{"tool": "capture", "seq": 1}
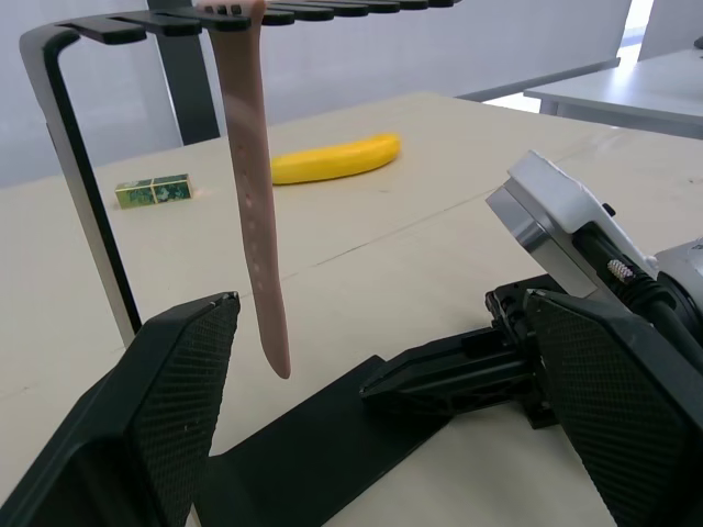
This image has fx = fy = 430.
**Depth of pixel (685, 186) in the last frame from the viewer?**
Approximately 0.428 metres

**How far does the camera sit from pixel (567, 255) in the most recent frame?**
Approximately 0.147 metres

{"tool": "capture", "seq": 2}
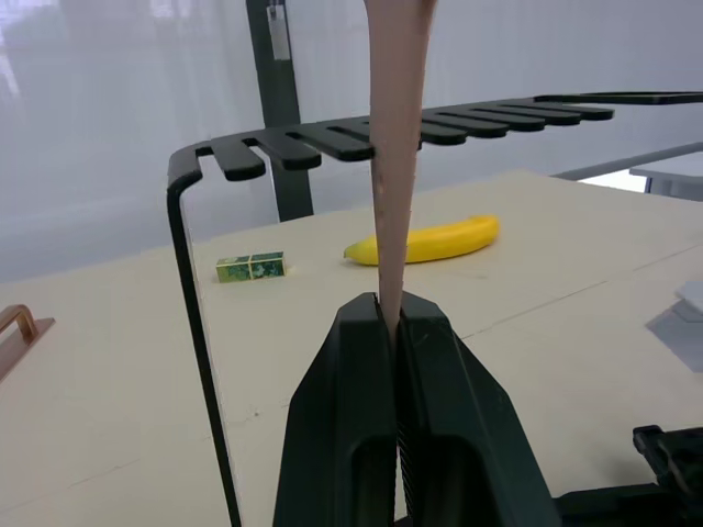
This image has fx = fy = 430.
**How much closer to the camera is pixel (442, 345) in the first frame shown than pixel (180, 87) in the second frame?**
0.441 metres

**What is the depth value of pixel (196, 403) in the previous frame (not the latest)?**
Approximately 0.075 metres

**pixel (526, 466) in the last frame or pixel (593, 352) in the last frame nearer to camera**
Pixel (526, 466) in the last frame

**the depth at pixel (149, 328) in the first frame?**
Approximately 0.072 metres

